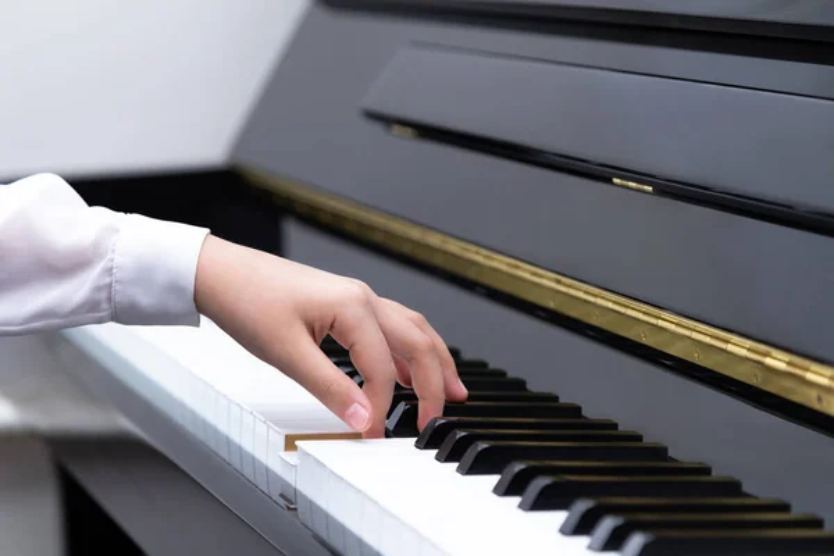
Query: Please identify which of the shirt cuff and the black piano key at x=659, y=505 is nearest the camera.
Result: the black piano key
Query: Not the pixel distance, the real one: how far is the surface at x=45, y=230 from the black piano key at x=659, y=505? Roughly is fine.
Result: 33 centimetres
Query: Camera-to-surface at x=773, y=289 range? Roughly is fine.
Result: 87 centimetres
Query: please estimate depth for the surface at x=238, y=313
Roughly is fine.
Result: 87 centimetres
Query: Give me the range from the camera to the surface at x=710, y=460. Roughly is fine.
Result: 86 centimetres
